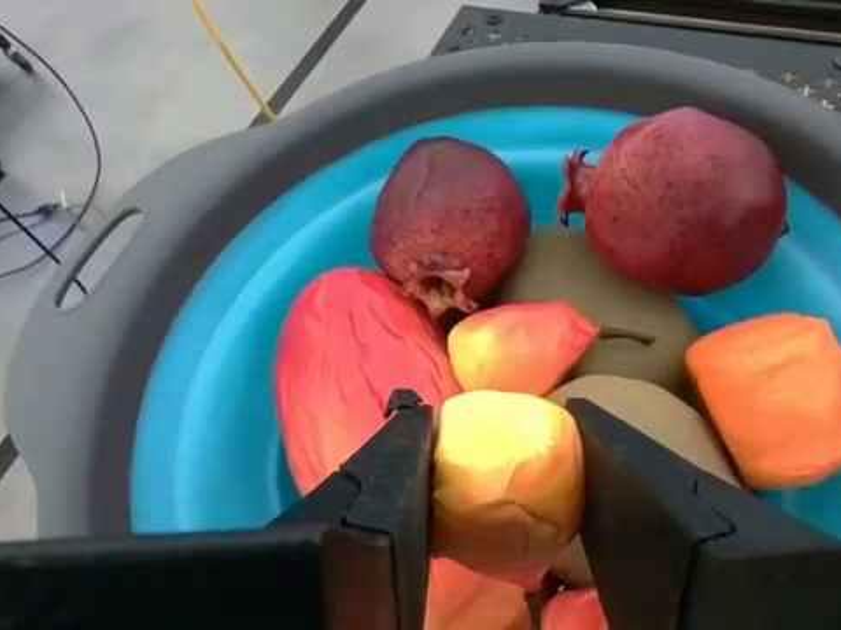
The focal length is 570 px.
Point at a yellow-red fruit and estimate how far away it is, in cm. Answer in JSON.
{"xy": [501, 469], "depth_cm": 8.3}
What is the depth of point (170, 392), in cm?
14.2
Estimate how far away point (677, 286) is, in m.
0.138
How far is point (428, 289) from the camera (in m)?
0.148
